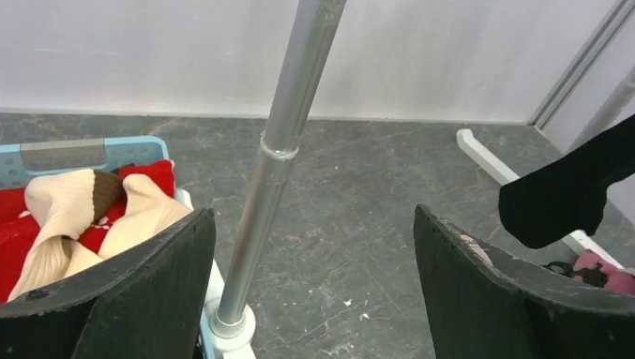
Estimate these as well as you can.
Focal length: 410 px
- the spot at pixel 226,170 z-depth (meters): 0.587
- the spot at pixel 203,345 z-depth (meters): 0.337
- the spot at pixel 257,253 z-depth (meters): 0.316
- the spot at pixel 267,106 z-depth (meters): 0.708
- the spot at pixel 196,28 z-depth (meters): 0.583
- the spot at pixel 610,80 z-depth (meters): 0.801
